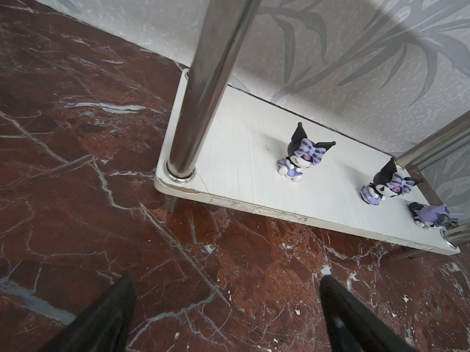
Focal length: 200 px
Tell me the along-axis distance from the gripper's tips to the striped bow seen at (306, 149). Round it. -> 14 centimetres
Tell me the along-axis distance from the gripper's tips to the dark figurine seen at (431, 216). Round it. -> 18 centimetres
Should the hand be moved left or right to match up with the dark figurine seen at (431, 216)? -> right
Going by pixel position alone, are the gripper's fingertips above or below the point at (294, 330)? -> above
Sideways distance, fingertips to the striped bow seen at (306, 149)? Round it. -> right 9 centimetres
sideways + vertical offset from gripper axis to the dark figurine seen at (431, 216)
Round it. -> right 31 centimetres and down 10 centimetres
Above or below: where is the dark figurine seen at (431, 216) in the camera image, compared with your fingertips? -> above
